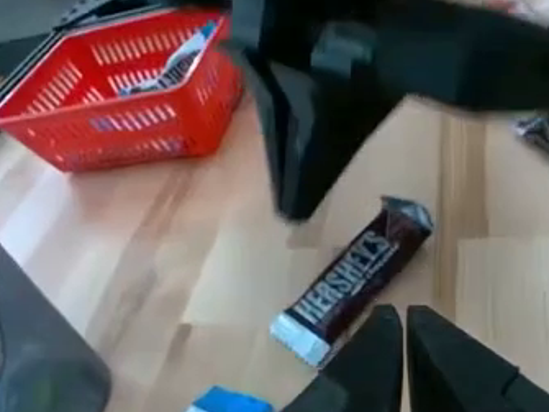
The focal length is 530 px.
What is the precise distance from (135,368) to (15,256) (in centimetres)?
14.8

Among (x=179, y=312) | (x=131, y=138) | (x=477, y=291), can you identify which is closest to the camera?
(x=477, y=291)

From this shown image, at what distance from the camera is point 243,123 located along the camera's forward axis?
370 millimetres

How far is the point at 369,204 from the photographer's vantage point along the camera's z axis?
0.269 metres

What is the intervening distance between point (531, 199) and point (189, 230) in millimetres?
184

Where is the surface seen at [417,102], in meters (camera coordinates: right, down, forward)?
(0.087, -0.062, 0.316)

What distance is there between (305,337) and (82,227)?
18.9cm

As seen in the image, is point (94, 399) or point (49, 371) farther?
point (94, 399)

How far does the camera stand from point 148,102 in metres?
0.328

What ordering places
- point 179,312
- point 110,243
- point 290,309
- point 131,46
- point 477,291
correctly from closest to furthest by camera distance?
point 477,291, point 290,309, point 179,312, point 110,243, point 131,46

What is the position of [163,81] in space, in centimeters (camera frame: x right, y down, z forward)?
(-7.6, -8.7, 39.2)

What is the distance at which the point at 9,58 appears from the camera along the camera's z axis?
3499mm

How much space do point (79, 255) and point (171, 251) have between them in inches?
2.60

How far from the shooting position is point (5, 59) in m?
3.495

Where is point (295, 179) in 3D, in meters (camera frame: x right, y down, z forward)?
(0.010, -0.011, 0.223)

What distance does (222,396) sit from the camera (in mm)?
215

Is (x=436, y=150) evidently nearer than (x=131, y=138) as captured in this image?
Yes

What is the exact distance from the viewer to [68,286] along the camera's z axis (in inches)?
12.41

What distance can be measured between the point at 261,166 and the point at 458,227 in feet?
0.438

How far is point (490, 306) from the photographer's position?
202 mm

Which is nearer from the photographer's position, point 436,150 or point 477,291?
point 477,291

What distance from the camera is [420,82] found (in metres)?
0.141

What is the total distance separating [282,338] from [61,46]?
1.040ft
